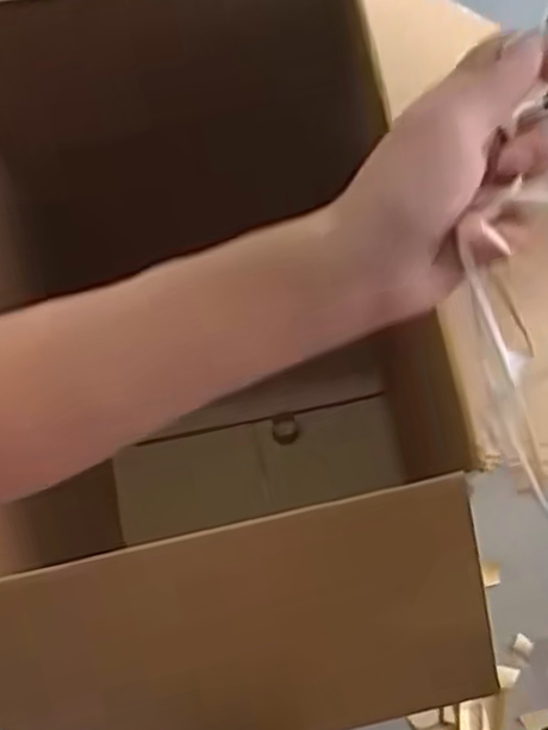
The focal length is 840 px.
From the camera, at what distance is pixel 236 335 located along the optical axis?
400 mm

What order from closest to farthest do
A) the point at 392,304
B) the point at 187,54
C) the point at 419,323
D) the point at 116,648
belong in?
the point at 392,304 → the point at 116,648 → the point at 187,54 → the point at 419,323

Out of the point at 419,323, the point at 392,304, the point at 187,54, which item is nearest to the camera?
the point at 392,304

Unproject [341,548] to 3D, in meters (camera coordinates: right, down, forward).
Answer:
(0.047, 0.130, 0.587)

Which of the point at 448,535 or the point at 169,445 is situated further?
the point at 169,445

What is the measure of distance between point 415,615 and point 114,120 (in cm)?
57.7

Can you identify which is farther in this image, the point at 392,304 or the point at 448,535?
the point at 448,535

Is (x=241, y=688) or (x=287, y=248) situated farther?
(x=241, y=688)

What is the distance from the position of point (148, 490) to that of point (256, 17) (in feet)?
1.921

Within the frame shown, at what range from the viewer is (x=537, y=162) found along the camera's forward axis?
14.97 inches

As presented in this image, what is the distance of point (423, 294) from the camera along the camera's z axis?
1.241 feet

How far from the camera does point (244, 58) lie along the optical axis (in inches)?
34.61

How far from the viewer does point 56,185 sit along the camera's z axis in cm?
94.6

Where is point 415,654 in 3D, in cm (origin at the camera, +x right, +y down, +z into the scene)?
(10.2, 21.1, 58.5)

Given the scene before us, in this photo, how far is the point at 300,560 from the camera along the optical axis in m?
0.588

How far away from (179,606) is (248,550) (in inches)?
2.45

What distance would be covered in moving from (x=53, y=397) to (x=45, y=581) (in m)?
0.226

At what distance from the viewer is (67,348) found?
40.8cm

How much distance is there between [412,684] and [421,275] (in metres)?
0.357

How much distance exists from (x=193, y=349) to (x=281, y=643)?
276mm

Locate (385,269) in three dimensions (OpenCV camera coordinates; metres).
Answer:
(0.047, -0.038, 0.361)

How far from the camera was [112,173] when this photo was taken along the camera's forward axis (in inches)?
37.18

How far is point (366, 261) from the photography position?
359mm
